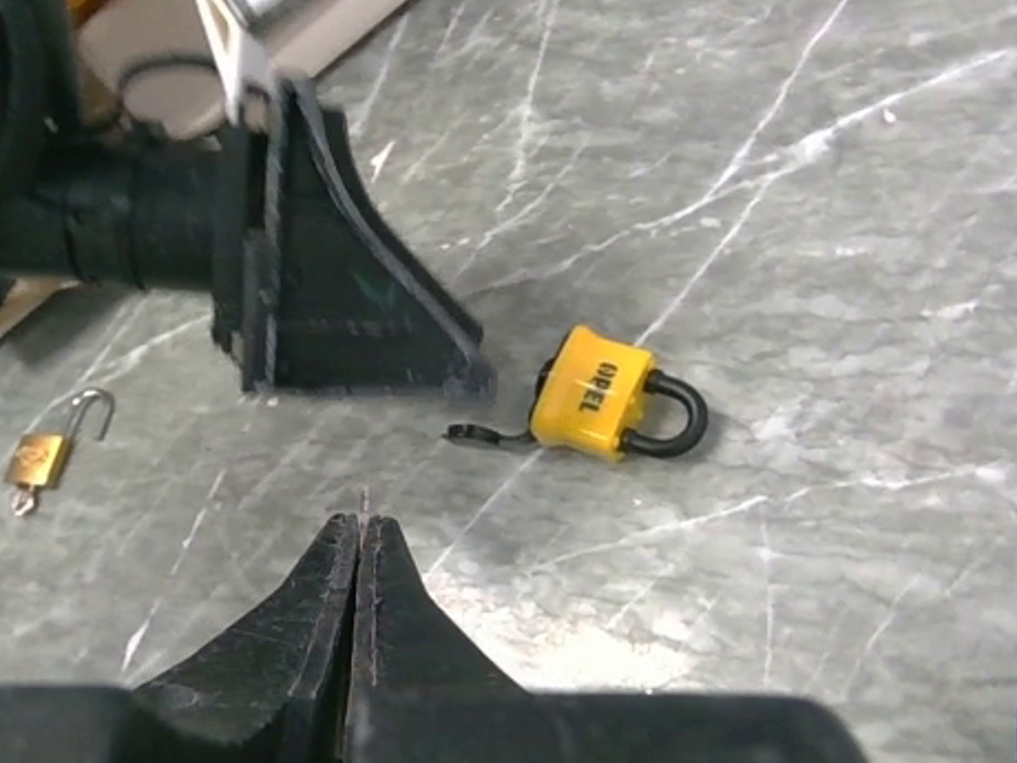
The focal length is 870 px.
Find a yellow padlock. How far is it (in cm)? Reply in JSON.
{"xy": [595, 385], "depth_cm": 34.5}
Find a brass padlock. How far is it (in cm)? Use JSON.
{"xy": [40, 454], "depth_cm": 51.3}
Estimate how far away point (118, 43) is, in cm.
66.9
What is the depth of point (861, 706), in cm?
27.8
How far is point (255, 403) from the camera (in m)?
0.47
